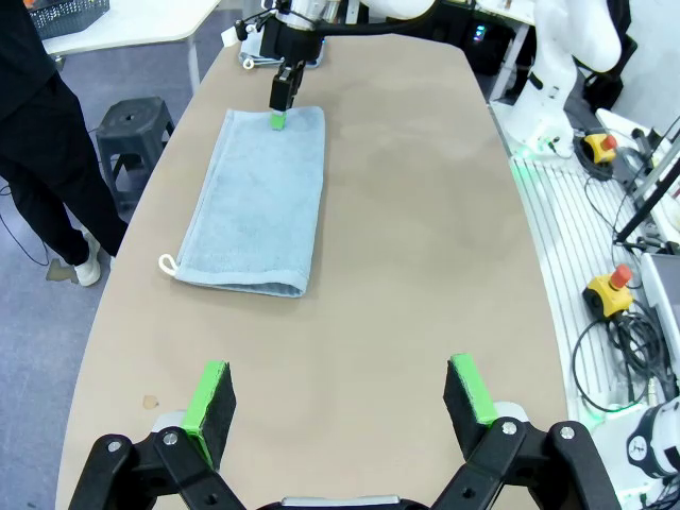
At what distance from the camera does pixel x=240, y=230 appear?
A) 23.2 centimetres B) 230.0 centimetres C) 49.8 centimetres D) 107.1 centimetres
C
How far apart are pixel x=332, y=40 and the bare table @ x=425, y=267 in real space, point to point?
A) 128.3 centimetres B) 65.0 centimetres C) 91.3 centimetres
B
is pixel x=398, y=353 nearer to camera compared to the bare table @ x=425, y=267
A) No B) Yes
B
Is it pixel x=332, y=40 or pixel x=395, y=223 that's closer to the camera?
A) pixel x=395, y=223 B) pixel x=332, y=40
A
depth of pixel x=86, y=267
A) 431.1 centimetres B) 71.6 centimetres C) 130.2 centimetres D) 236.9 centimetres
C
